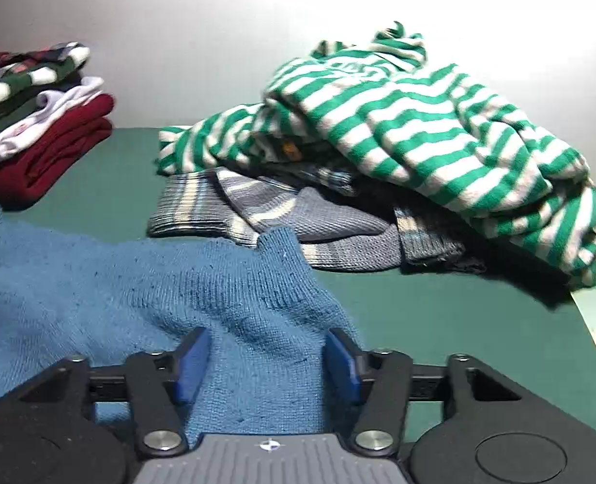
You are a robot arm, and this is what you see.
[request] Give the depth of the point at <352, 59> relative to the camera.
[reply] ~0.336 metres
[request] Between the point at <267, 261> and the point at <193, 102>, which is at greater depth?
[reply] the point at <193, 102>
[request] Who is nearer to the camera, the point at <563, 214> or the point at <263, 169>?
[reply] the point at <563, 214>
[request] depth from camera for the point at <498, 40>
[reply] ~0.331 metres
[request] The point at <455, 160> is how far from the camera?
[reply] ~0.210 metres
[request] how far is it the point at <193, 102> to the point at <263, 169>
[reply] ~0.191 metres
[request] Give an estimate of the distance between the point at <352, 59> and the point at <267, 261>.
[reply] ~0.254 metres
